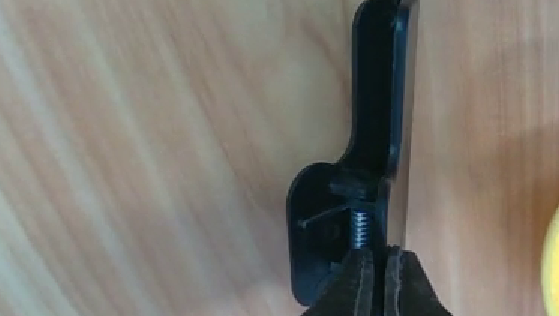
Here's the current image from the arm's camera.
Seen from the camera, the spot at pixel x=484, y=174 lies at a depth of 18.3cm.
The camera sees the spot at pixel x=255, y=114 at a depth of 15.7cm.
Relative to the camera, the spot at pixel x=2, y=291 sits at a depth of 16.0cm.
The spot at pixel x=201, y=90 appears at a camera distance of 15.1cm.
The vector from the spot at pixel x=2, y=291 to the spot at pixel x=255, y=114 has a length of 7.2cm.
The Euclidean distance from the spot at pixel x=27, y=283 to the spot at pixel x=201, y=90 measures 6.2cm.
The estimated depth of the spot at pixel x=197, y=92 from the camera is 15.1cm.
